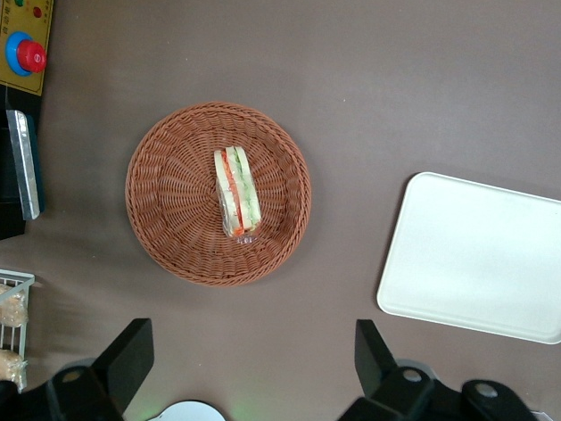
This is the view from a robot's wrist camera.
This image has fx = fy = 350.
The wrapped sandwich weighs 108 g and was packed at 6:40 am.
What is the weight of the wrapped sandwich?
108 g

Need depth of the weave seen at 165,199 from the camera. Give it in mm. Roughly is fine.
Somewhere near 592 mm.

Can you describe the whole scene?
A wrapped sandwich sits in a round woven basket on a grey-brown surface, with a white tray to its right. On the left are a yellow panel with a red button and a white wire rack holding wrapped items. Dark gripper fingers show at the bottom edge.

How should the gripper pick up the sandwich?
Gently, by its sides, without squeezing hard.

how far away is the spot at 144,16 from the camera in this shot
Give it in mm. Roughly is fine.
Around 557 mm.

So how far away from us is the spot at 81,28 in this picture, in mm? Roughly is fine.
559 mm, roughly.

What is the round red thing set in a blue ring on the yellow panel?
It is a red push button.

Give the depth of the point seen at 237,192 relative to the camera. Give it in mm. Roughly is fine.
I'd estimate 517 mm.

